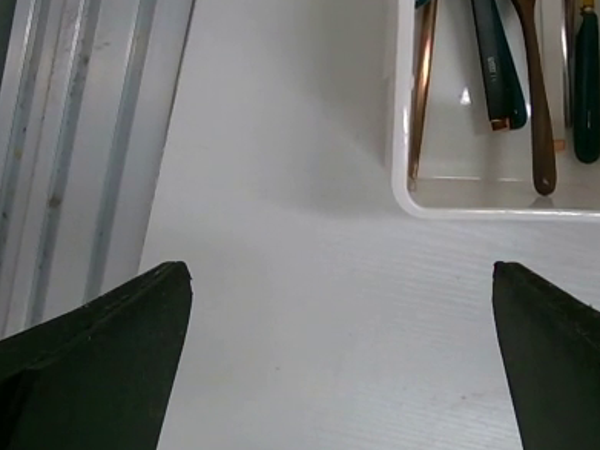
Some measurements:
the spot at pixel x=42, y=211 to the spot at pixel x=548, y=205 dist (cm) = 28.3
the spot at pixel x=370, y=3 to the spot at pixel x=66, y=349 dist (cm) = 28.1
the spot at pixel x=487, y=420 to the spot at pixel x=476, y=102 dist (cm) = 18.7
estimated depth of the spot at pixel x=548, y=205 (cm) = 25.7
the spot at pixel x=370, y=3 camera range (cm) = 32.7
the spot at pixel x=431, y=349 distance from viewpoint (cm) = 34.7
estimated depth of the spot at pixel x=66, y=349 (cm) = 9.6
